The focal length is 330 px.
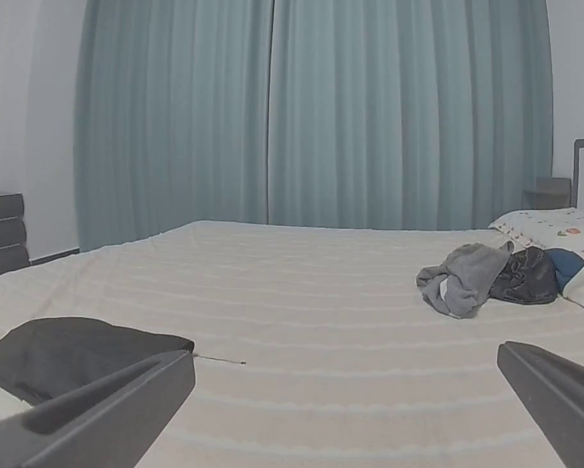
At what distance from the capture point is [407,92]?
5.440 feet

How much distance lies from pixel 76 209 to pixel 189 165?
1.127 metres

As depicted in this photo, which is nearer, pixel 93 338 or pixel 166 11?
pixel 93 338

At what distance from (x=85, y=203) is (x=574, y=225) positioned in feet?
9.725

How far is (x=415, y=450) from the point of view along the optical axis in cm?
32.0

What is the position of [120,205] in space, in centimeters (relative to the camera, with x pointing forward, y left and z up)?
(228.1, 123.0, 17.4)

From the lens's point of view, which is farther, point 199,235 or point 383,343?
point 199,235

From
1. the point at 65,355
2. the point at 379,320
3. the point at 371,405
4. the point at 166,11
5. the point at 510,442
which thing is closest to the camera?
the point at 510,442

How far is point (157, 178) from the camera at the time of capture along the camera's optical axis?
7.075 ft

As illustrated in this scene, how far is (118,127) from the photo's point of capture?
7.198 ft

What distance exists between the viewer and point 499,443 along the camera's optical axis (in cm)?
30.3

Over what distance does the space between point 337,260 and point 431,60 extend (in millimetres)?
1307

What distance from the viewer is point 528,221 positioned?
1124 mm

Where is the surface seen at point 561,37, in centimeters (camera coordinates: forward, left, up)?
(126.0, -146.3, 105.0)

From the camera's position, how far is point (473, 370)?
1.467ft

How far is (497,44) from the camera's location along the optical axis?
1477 mm

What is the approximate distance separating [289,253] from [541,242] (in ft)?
2.866

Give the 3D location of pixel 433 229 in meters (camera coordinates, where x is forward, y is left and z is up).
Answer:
(1.758, -0.787, 0.015)

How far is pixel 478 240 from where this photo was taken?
1.238 metres

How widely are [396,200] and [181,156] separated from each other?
1365 millimetres

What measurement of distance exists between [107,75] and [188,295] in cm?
221.5

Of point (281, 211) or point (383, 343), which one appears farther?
point (281, 211)

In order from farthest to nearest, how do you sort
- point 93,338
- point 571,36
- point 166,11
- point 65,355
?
point 166,11 → point 571,36 → point 93,338 → point 65,355
